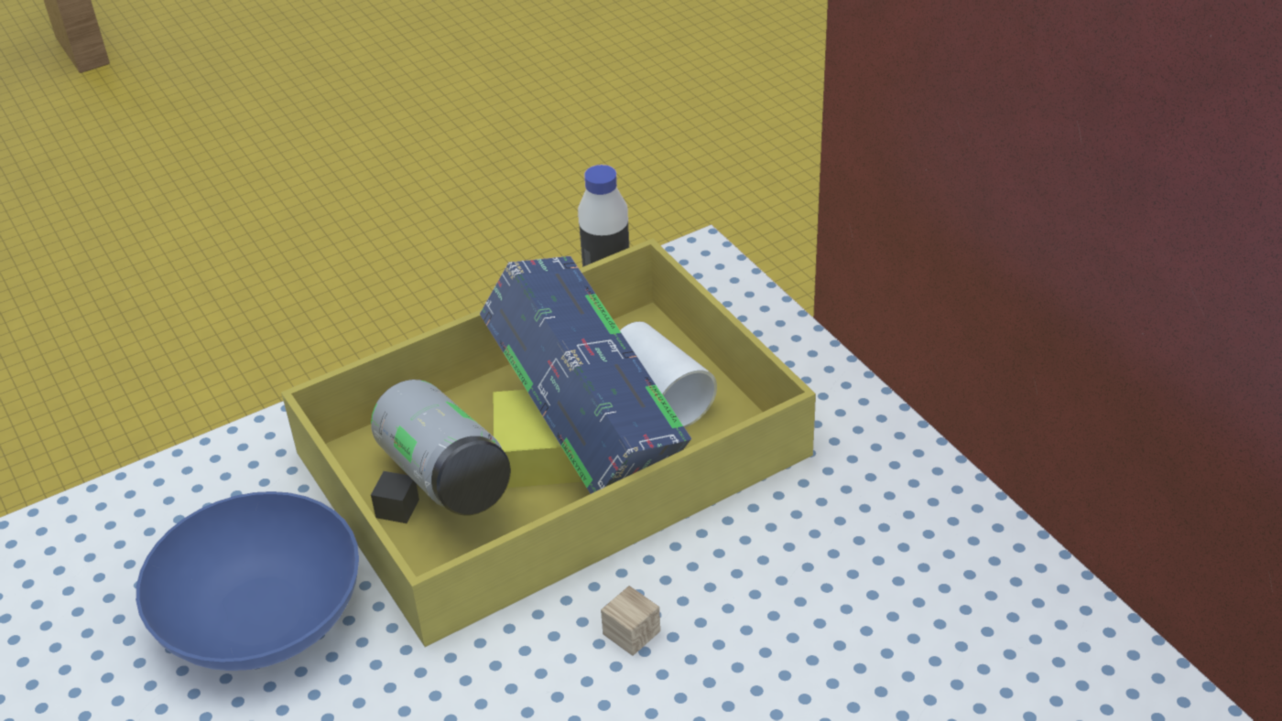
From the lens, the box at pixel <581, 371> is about 1.32 m away.
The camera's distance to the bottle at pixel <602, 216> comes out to 1.52 m.
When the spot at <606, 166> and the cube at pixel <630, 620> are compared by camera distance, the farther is the spot at <606, 166>.
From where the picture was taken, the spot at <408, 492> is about 1.36 m away.
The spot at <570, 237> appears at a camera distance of 2.73 m.
